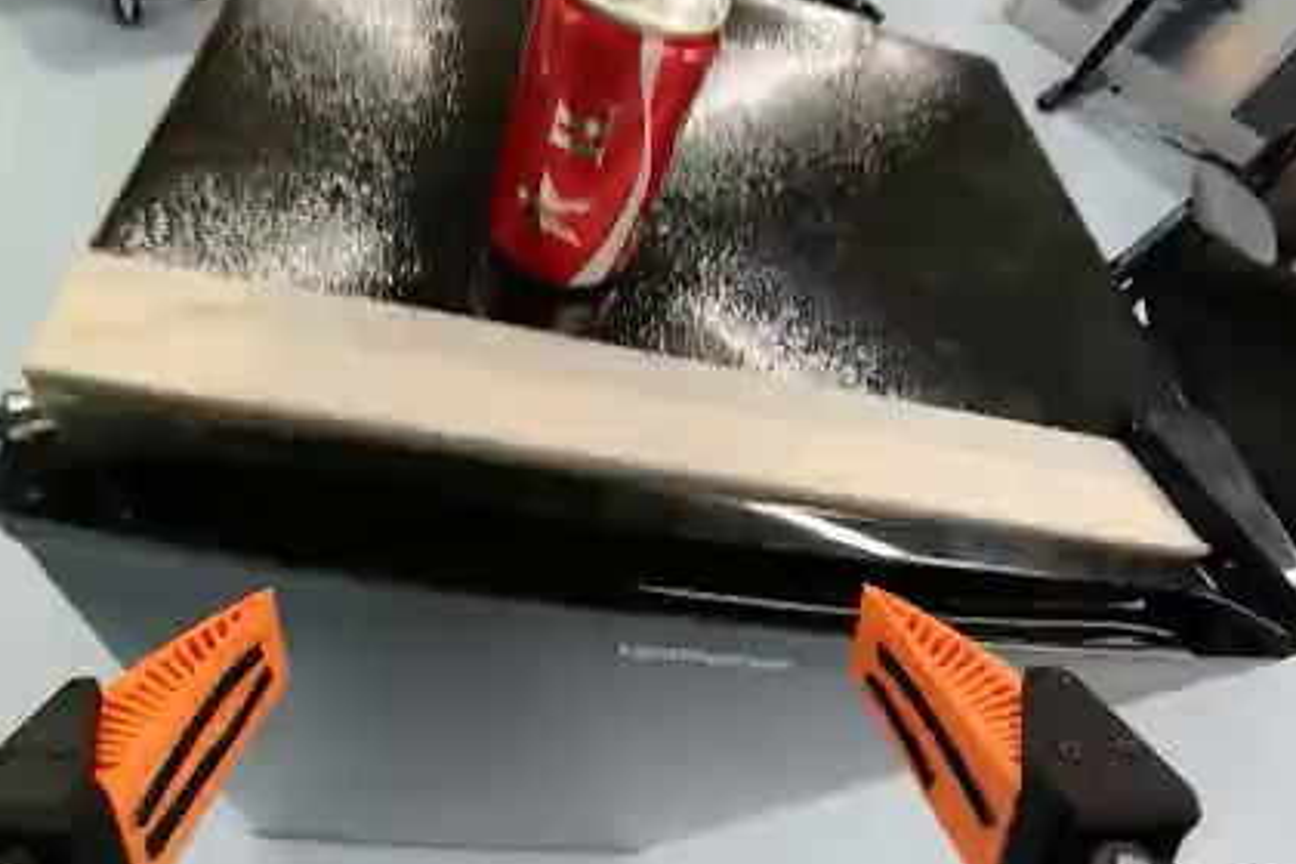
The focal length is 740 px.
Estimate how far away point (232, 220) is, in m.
0.26
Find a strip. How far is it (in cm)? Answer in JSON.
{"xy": [572, 405], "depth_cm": 24.8}
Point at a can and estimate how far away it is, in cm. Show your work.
Pixel: (603, 131)
Opposite edges: (515, 85), (682, 132)
Size in the image = √((682 − 515)² + (132 − 85)²) = 173 px
Real size ≈ 5.6 cm
Depth = focal length × real size / size in the image = 740 × 5.6 / 173 = 24.0 cm
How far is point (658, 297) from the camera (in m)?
0.29
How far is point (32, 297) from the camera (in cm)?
113.3
